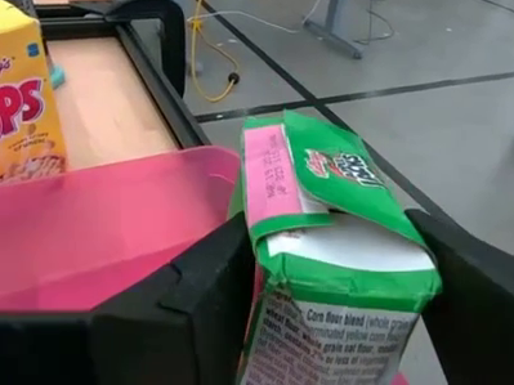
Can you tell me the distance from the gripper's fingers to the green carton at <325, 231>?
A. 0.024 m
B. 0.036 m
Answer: A. 0.024 m
